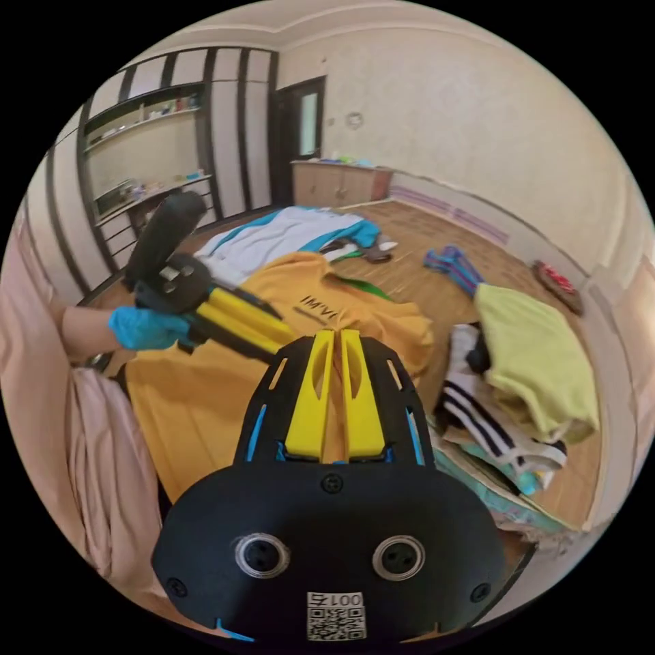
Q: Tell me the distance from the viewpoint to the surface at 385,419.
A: The surface at 385,419 sits about 0.067 m away.
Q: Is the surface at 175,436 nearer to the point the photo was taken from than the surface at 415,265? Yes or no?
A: yes
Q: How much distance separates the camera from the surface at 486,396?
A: 0.243 m.
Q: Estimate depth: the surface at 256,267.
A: It's about 0.611 m away.
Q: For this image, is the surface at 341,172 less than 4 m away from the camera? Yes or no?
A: yes
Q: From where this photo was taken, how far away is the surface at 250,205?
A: Roughly 2.773 m.
